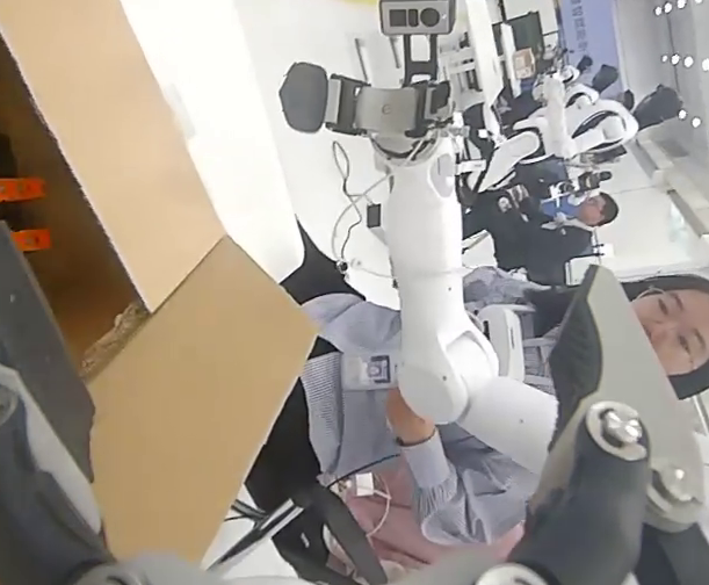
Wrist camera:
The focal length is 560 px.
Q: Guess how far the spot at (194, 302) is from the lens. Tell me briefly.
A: 420 mm from the camera.
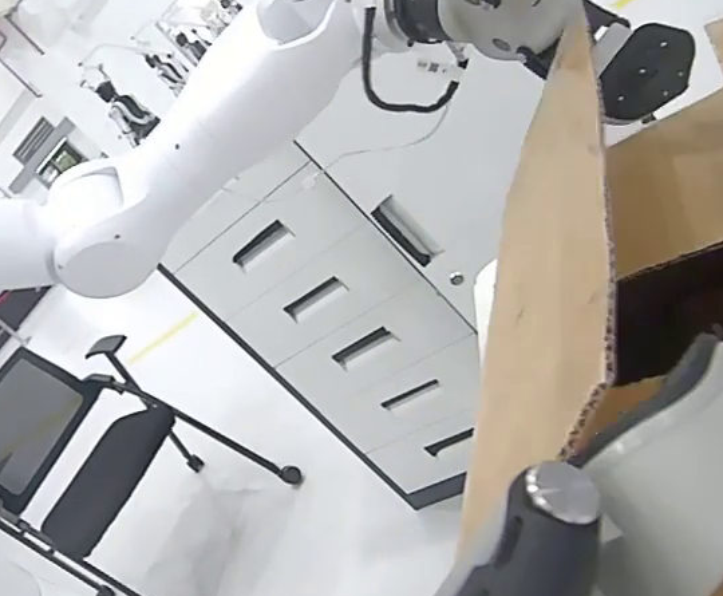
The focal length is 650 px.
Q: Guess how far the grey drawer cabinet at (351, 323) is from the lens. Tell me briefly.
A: 1060 mm from the camera.
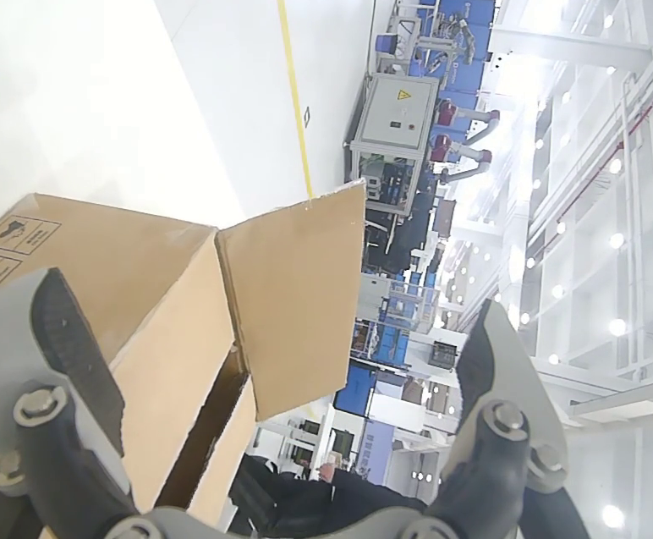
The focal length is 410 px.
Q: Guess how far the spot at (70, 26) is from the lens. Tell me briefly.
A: 299 mm from the camera.
